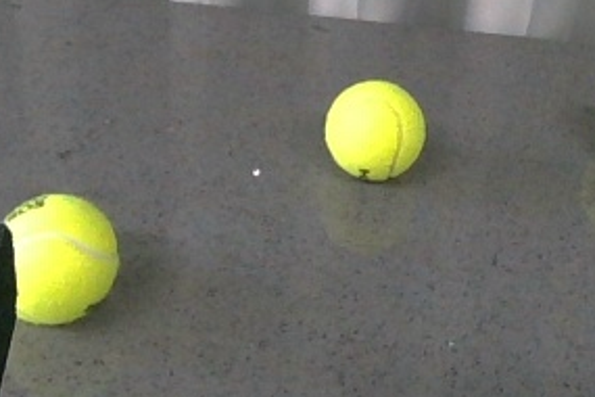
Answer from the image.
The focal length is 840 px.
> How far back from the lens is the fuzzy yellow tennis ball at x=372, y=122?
536 mm.
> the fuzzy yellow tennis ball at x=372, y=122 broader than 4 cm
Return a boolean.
True
